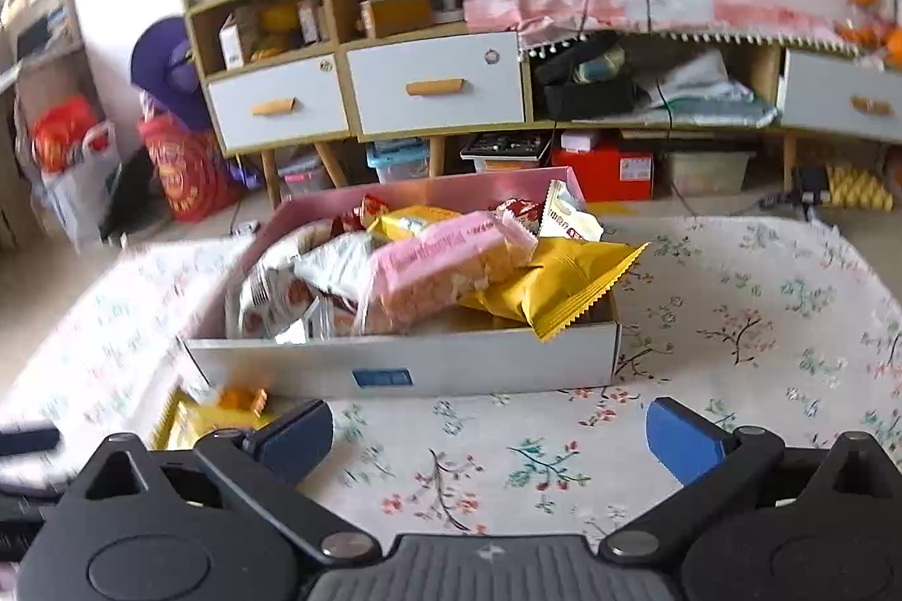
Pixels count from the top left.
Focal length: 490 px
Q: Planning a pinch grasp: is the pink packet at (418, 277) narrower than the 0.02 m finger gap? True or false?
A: false
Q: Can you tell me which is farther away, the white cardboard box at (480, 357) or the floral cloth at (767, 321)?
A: The floral cloth is further.
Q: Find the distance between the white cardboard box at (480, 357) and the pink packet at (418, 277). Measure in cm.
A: Estimated: 5 cm.
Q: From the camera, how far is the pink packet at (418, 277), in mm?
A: Maybe 234 mm.
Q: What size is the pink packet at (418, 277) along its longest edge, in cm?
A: That's around 9 cm.
